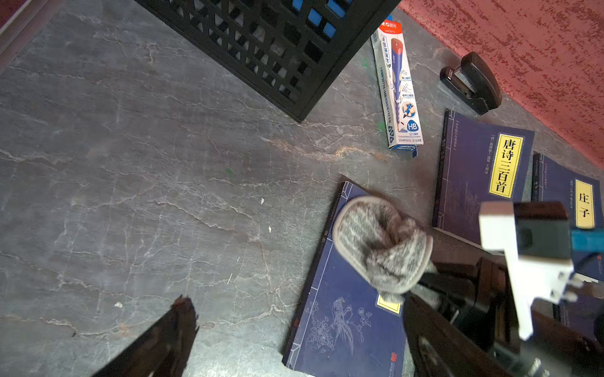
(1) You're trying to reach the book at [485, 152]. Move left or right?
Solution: right
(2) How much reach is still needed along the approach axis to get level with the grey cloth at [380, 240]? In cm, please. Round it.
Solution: 12
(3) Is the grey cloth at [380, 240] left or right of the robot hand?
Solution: right
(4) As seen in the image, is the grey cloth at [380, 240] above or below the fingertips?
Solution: above
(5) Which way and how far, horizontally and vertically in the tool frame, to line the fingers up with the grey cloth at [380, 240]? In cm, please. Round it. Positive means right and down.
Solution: (9, 6)
